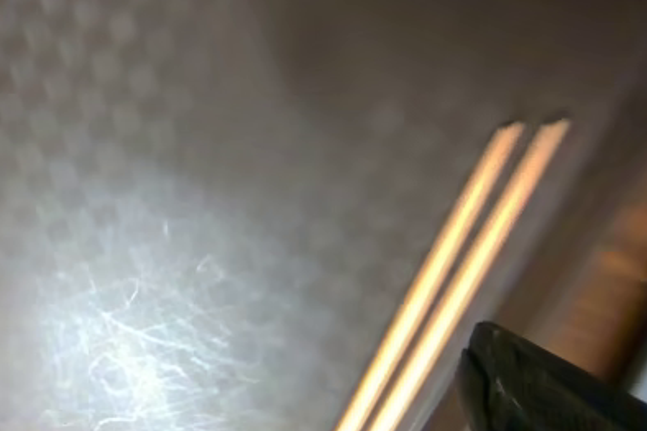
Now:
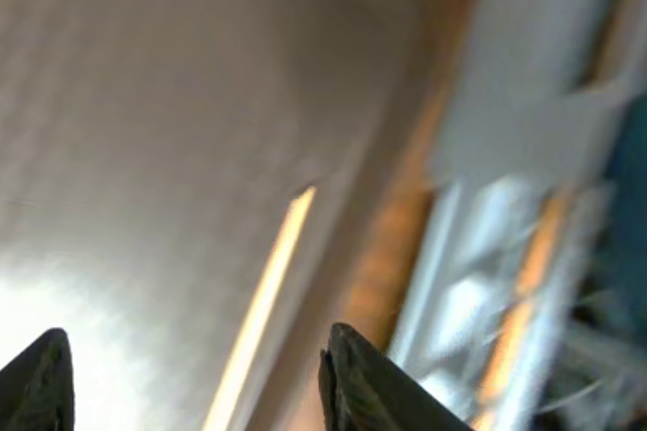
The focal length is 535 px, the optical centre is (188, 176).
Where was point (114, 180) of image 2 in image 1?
[300, 100]
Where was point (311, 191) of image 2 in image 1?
[555, 122]
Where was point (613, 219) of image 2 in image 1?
out of view
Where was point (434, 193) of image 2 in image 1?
out of view
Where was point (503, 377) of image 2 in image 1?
out of view
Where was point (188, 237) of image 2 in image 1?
[386, 172]
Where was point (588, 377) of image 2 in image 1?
out of view
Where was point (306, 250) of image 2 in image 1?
[540, 197]
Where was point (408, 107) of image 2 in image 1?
out of view
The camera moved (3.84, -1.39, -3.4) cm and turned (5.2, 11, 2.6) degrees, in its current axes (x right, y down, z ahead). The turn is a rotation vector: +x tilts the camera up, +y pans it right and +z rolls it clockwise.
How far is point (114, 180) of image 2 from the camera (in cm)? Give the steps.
In image 1: (300, 100)
Lens distortion: small
Corrected for the turn = (300, 100) rotated by (-5.2, -11, -2.6) degrees = (193, 148)
Parallax in x = 193 - 114 = 79 px
Pixels from centre = 193 - 188 = 5 px
Depth = (focal length × move right - pixels from centre × move ahead) / parallax = (535 × 3.84 - 5 × (-3.4)) / 79 = (2054.4 - (-17)) / 79 = 2071.4 / 79 = 26.2 cm
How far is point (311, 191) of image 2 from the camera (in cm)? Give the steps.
In image 1: (555, 122)
Lens distortion: small
Corrected for the turn = (555, 122) rotated by (-5.2, -11, -2.6) degrees = (417, 161)
Parallax in x = 417 - 311 = 106 px
Pixels from centre = 417 - 188 = 229 px
Depth = (focal length × move right - pixels from centre × move ahead) / parallax = (535 × 3.84 - 229 × (-3.4)) / 106 = (2054.4 - (-778.6)) / 106 = 2833 / 106 = 26.7 cm
